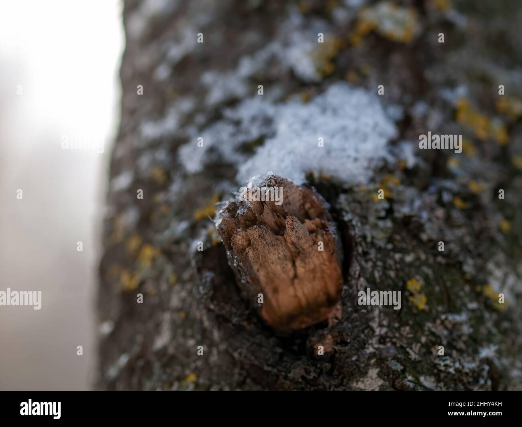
[request] Calculate the distance from the brown wood knot at (284, 253) to the white snow patch at (299, 137). (Unit: cm) Use a full sentence.
[reply] Measured point to point, the brown wood knot at (284, 253) and the white snow patch at (299, 137) are 4.0 cm apart.
[request] Calculate the distance from the spot at pixel (434, 58) to the yellow lichen at (480, 123). (Unit: cm) Use a full sentence.
[reply] Measured point to point, the spot at pixel (434, 58) and the yellow lichen at (480, 123) are 2.5 cm apart.
[request] Calculate the distance from the spot at pixel (515, 161) to the spot at pixel (111, 276). (Unit: cm) Use a full sentence.
[reply] Measured point to point, the spot at pixel (515, 161) and the spot at pixel (111, 276) are 12.8 cm apart.
